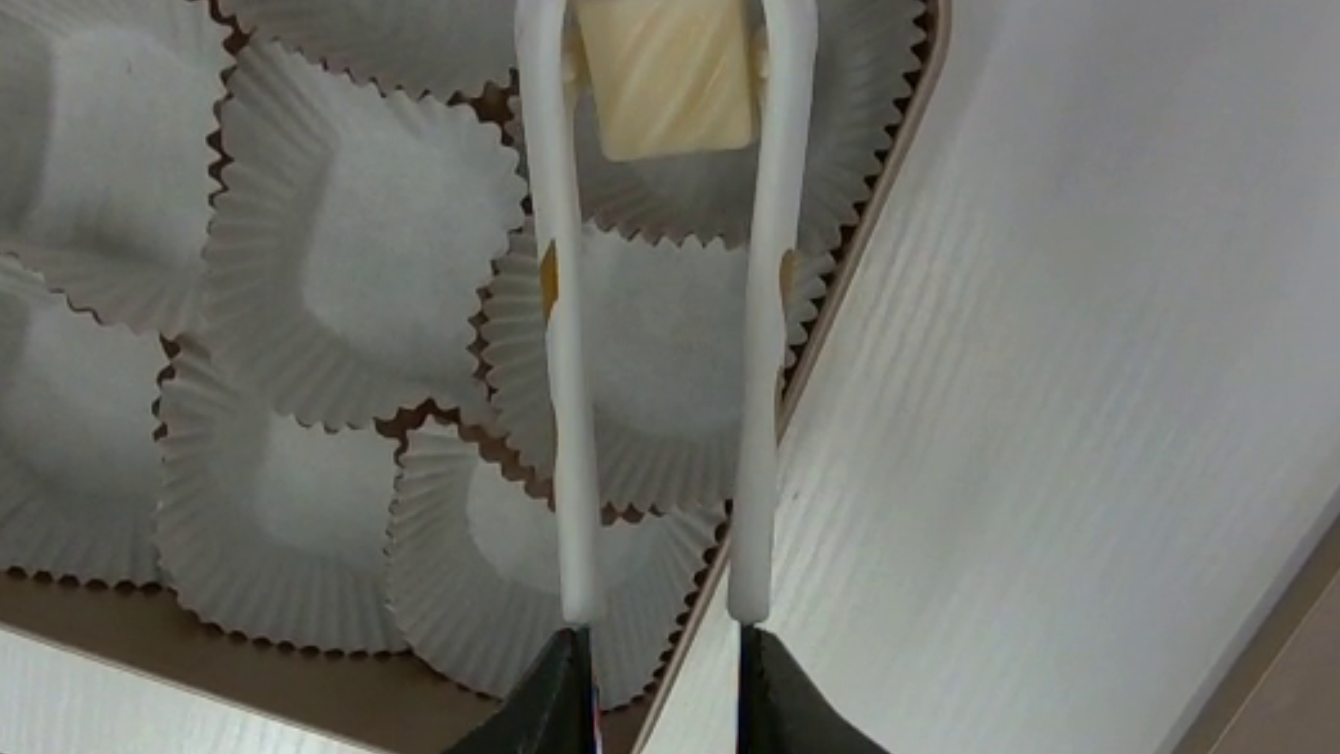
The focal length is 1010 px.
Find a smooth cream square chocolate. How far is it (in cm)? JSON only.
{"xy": [664, 37], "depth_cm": 13.7}
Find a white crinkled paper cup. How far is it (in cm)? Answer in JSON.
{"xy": [52, 81], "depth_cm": 21.5}
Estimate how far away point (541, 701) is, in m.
0.11
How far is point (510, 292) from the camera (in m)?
0.20
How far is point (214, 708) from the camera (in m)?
0.28
